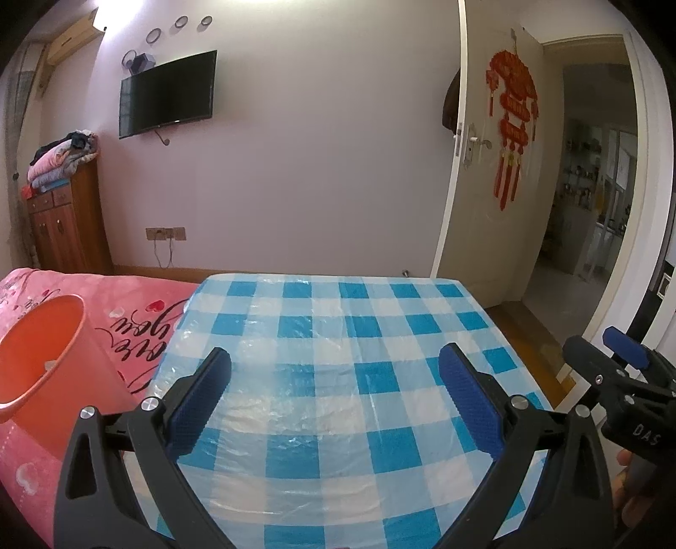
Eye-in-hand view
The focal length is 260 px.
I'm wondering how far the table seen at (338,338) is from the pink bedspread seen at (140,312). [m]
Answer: About 0.542 meters
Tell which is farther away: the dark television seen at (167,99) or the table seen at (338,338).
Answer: The dark television
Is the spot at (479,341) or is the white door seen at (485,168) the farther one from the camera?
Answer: The white door seen at (485,168)
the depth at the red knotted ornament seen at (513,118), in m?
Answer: About 0.921 meters
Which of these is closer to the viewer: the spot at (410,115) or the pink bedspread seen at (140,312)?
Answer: The pink bedspread seen at (140,312)
